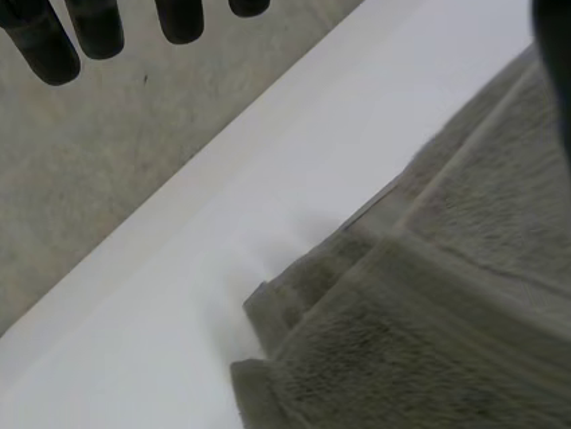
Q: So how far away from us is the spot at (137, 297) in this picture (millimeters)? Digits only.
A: 405
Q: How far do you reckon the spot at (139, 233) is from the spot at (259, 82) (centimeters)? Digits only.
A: 23.0
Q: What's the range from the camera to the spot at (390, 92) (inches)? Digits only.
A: 15.4
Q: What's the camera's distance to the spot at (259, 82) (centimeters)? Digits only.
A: 61.8
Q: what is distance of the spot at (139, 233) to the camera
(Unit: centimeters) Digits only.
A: 52.3
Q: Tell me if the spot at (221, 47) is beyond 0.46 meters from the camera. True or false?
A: True.
